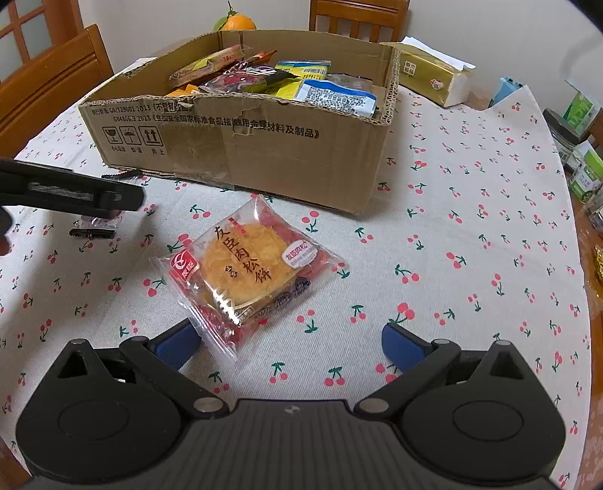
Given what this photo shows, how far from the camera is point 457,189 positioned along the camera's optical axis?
0.717 feet

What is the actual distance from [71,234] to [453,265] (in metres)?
0.301

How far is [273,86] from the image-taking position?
237 millimetres

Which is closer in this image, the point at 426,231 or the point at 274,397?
the point at 274,397

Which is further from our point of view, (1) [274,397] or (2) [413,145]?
(2) [413,145]

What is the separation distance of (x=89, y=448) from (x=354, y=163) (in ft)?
0.547

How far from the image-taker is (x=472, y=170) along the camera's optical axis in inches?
9.38

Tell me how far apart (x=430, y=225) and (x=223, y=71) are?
268mm

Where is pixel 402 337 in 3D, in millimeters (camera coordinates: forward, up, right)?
(111, -34, 47)

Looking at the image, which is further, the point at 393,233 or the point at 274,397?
the point at 393,233

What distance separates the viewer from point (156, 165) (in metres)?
0.203

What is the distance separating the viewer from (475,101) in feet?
1.155

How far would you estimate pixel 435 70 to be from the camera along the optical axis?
0.281 m

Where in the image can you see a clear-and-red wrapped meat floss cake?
(247, 270)

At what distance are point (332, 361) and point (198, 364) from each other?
73 mm

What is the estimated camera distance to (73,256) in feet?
0.562

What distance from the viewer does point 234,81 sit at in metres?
0.220

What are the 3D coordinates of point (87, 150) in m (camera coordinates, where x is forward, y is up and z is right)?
(0.246, 0.128, -0.242)
